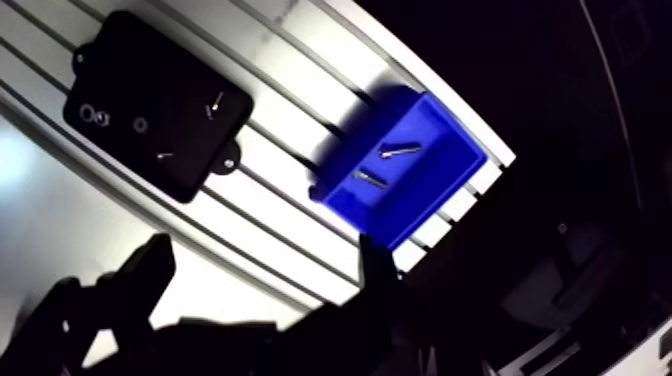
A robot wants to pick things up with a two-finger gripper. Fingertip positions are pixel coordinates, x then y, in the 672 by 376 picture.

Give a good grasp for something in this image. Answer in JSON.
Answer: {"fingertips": [[189, 175], [202, 200]]}

